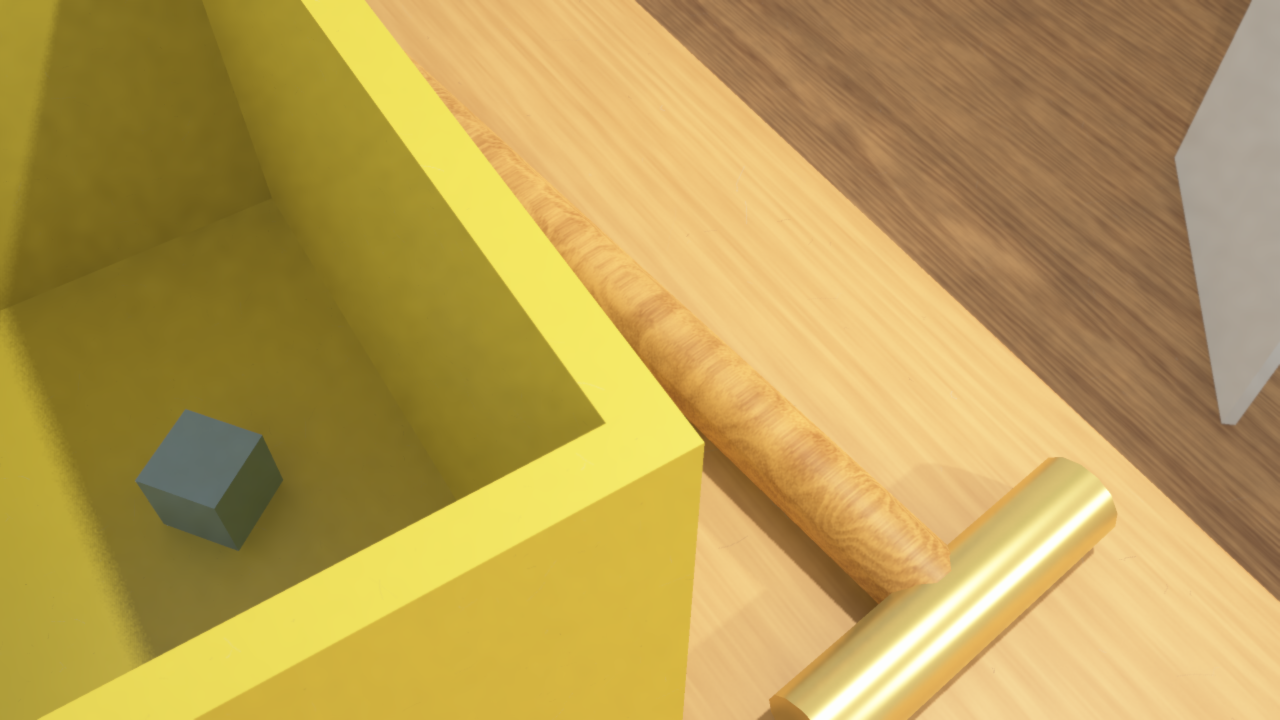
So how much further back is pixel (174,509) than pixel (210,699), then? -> 18.9 centimetres
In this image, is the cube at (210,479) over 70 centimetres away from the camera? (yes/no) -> no
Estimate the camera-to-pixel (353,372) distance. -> 39.4 centimetres
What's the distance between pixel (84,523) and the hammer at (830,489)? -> 21.8 centimetres
